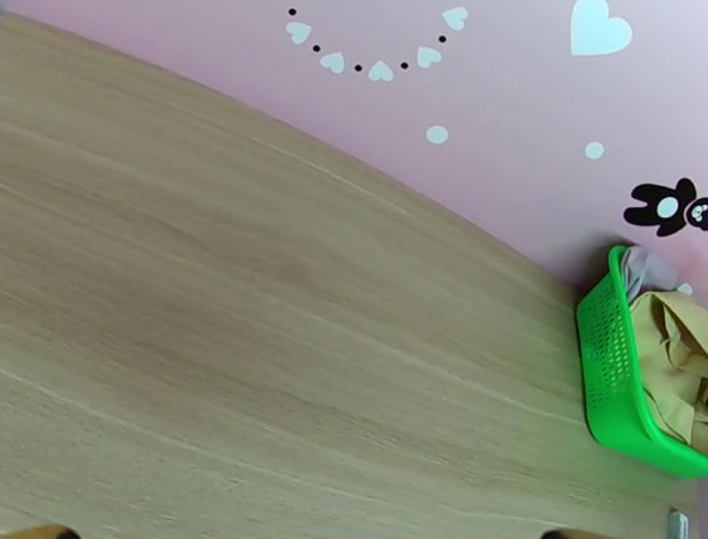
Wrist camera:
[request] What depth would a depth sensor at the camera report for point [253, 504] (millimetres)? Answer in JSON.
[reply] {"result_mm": 311}
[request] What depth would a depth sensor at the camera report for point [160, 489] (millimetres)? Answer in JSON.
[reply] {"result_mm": 285}
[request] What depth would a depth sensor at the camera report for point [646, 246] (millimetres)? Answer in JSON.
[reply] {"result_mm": 606}
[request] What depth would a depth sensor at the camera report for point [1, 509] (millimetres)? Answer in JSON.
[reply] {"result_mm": 223}
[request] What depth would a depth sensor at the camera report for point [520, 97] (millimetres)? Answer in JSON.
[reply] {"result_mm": 485}
